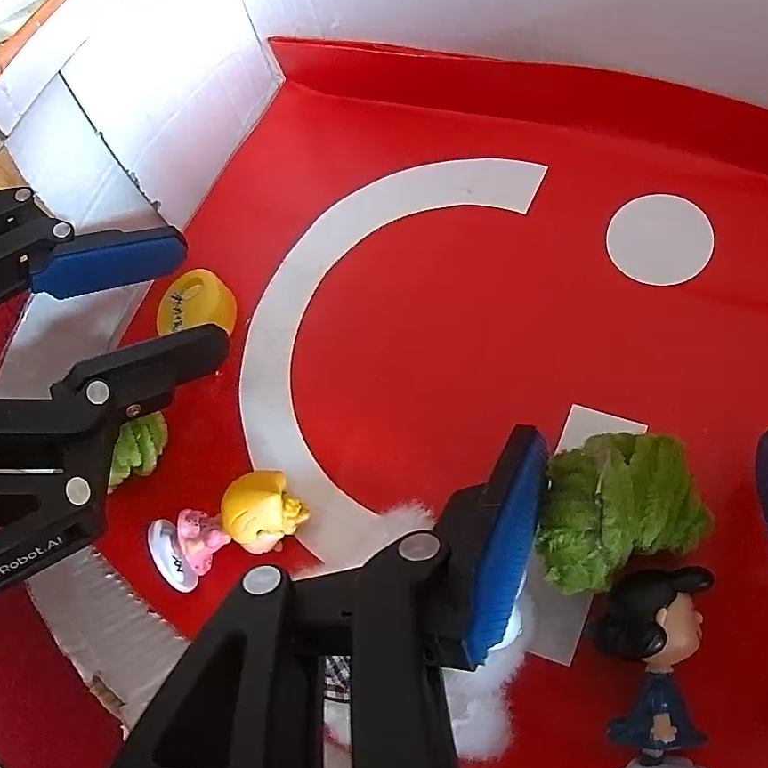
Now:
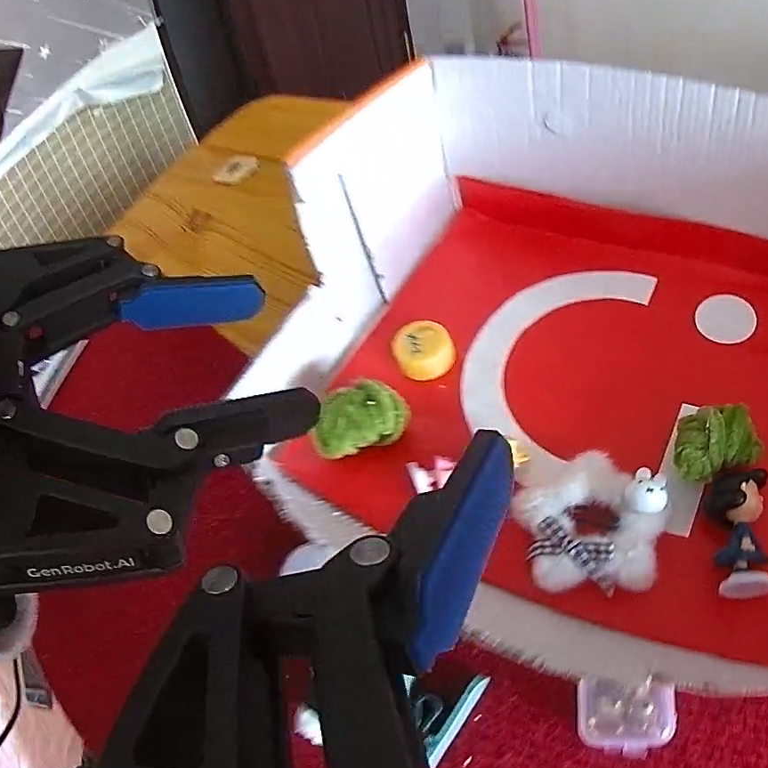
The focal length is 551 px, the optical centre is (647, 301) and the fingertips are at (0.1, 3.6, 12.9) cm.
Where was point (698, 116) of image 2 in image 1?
out of view
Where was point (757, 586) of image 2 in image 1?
out of view
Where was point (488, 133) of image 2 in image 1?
out of view
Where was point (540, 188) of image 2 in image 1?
[372, 37]
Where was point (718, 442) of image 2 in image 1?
[621, 523]
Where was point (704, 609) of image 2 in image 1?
out of view
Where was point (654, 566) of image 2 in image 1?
[506, 727]
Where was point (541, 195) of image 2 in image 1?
[378, 48]
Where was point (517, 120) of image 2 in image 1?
out of view
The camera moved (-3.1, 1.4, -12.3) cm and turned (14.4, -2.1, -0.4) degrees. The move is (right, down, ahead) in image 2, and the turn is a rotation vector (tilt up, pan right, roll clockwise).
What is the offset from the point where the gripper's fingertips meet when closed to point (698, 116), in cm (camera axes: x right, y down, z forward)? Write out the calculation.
Same point in image 1: out of view, so can't triangulate
Depth ≈ 25.6 cm
Right of the camera ≈ 2.5 cm
Down from the camera ≈ -9.0 cm
Offset = (right, down, depth) - fingertips = (2.5, -9.0, 25.6) - (0.1, 3.6, 12.9) = (2.4, -12.6, 12.7) cm
Between the fingers? no
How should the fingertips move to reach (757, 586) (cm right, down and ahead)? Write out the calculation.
Same point in image 1: out of view, so can't triangulate
Depth ≈ 17.8 cm
Right of the camera ≈ 4.0 cm
Down from the camera ≈ 10.4 cm
Offset = (right, down, depth) - fingertips = (4.0, 10.4, 17.8) - (0.1, 3.6, 12.9) = (3.9, 6.8, 4.9) cm
Between the fingers? no
